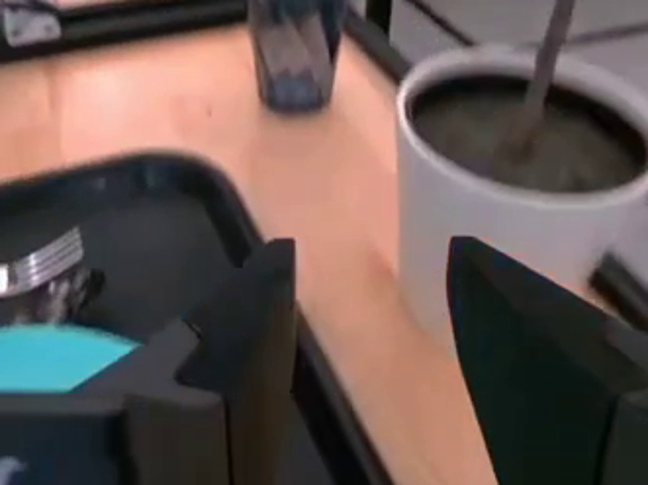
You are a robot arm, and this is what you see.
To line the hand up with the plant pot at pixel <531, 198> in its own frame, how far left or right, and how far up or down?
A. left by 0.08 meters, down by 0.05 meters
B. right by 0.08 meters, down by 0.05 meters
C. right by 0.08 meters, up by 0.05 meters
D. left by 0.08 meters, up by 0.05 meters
B
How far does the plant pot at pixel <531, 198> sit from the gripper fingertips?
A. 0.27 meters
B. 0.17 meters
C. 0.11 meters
B
